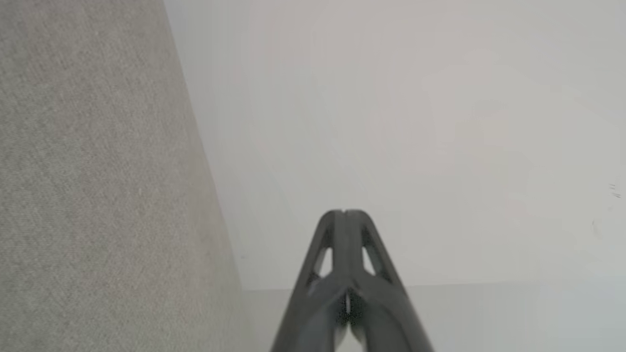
Prompt: Could you tell me how far apart pixel (83, 223) and pixel (165, 212) really are? (Unit: millimeters) A rough figure will do.
Response: 100

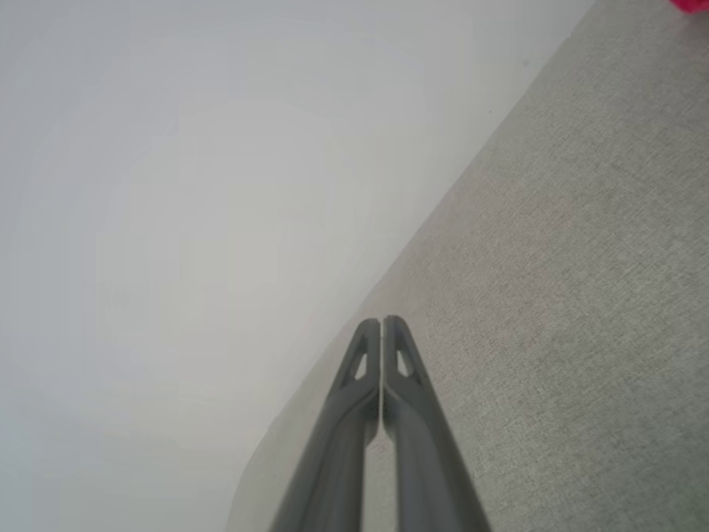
Prompt: Could you tell me how far apart pixel (404, 107) and pixel (702, 23) really are? (Unit: millimeters) A rough figure will do.
Response: 385

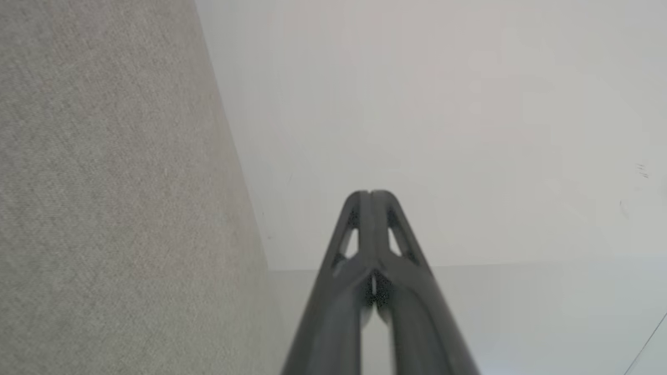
Prompt: Could you tell me how far apart pixel (212, 244) and pixel (96, 331) really are? (Unit: millimeters) A rough figure will do.
Response: 148

